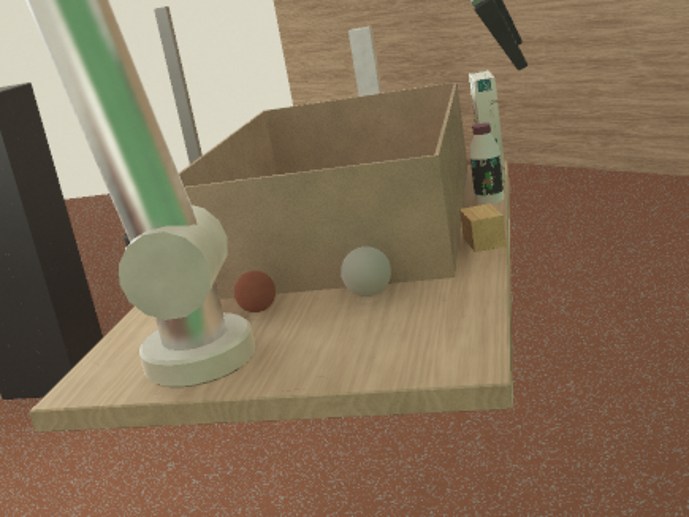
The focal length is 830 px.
[request] From where this photo was taken, how far away is the bottle at (485, 165)?
[reply] 54.5 inches.
[request] Work out how far the ball at (254, 291) is from the camera's viewpoint.
[reply] 42.8 inches.
[request] Checking: how far is the spot at (224, 324) from my camera right now?
[reply] 38.6 inches.
[request] What distance is the block at (483, 227) from the camera at?
[reply] 46.7 inches.
[request] Is the spot at (615, 481) at less than 60 inches from the camera? Yes or no?
[reply] No.
[request] I'd like the distance from the camera to the spot at (228, 159).
[reply] 57.2 inches.
